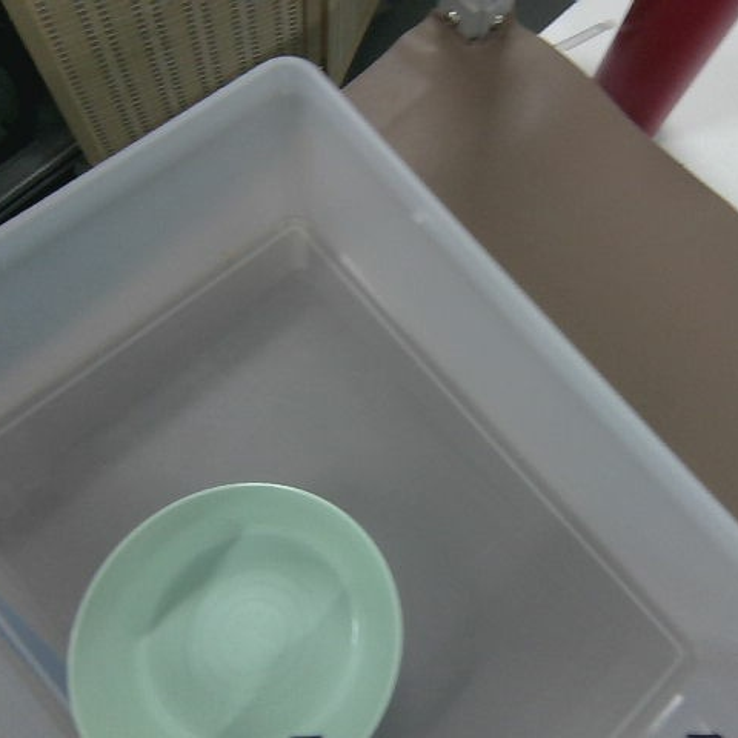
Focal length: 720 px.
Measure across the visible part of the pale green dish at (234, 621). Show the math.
Actual size: about 11.8 cm
Opposite edges: (79, 610), (400, 610)
Size in the image = 400 - 79 = 321 px
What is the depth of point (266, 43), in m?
1.04
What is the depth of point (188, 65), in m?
1.00
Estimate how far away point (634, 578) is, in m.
0.34
